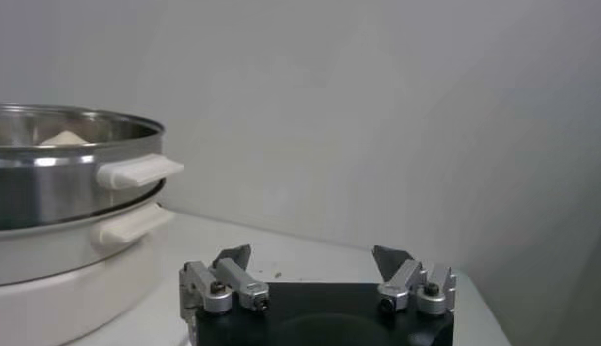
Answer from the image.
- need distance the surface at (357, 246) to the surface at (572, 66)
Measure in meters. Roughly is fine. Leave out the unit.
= 0.47
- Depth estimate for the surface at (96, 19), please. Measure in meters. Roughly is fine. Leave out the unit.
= 0.66
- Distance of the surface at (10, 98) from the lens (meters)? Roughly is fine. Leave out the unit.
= 0.74
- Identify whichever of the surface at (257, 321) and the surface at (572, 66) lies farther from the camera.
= surface at (572, 66)
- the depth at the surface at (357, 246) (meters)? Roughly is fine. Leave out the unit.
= 0.65
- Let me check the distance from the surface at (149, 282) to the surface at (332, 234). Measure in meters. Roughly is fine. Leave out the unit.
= 0.35
